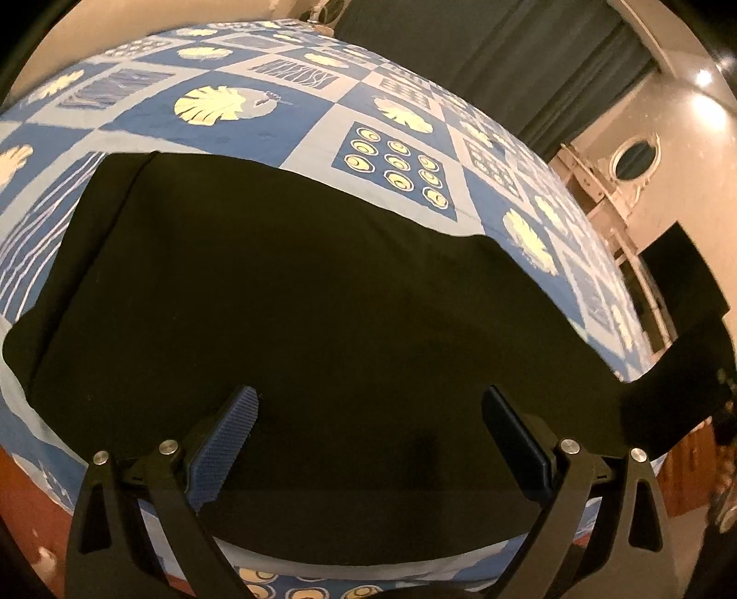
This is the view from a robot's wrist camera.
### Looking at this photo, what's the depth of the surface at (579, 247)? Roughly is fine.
60cm.

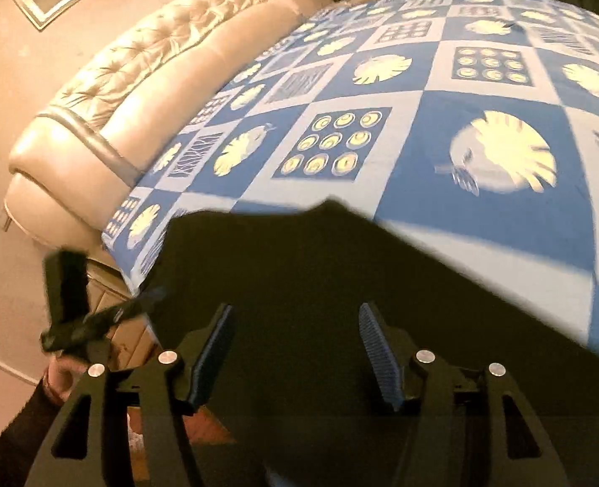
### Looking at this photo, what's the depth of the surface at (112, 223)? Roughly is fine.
72cm.

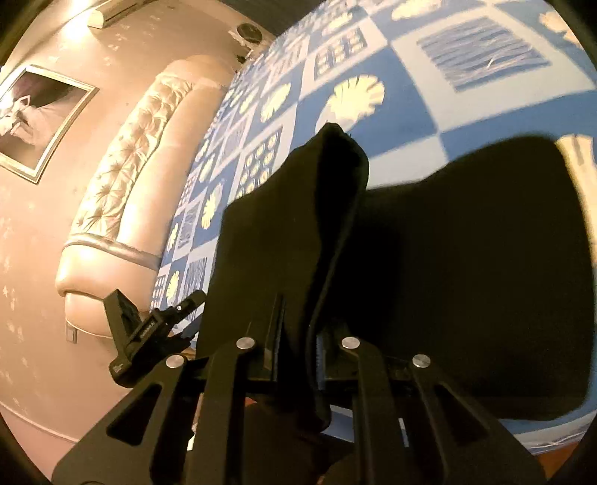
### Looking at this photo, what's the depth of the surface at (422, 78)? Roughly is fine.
19cm.

